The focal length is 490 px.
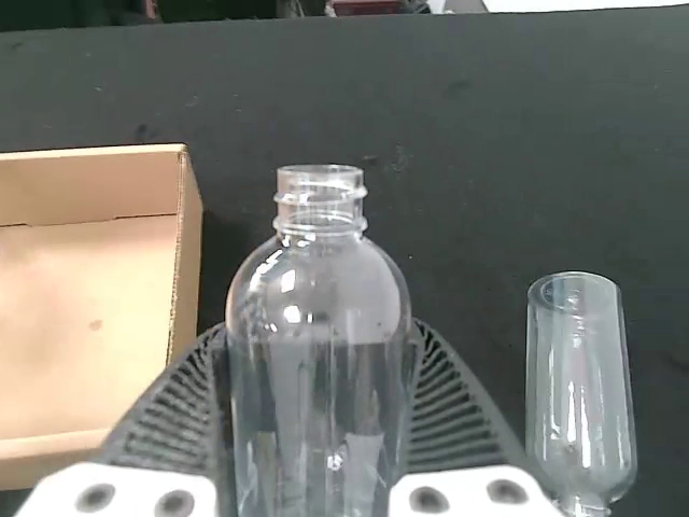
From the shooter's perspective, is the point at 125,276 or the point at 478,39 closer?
the point at 125,276

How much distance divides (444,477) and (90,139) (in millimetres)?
316

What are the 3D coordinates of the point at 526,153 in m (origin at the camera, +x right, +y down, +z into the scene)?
(0.119, -0.064, 0.308)

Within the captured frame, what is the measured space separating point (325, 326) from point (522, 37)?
1.114ft

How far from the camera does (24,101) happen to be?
343 mm

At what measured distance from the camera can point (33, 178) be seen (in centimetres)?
25.4

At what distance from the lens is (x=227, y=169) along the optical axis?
0.306 m

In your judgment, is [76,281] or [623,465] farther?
[76,281]

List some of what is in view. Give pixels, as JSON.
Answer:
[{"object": "uncapped bottle", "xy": [320, 269]}]

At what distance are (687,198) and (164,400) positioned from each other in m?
0.308

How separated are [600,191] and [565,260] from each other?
0.189 ft

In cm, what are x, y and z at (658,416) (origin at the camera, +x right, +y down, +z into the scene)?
(14.5, 7.3, 22.1)

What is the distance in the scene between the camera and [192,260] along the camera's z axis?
0.242 metres

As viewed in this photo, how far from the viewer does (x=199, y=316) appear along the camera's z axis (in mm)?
250

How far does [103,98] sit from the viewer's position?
34.3 centimetres

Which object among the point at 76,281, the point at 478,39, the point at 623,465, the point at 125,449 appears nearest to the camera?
the point at 125,449

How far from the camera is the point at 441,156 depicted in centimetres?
30.8

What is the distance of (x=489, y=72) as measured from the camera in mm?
350
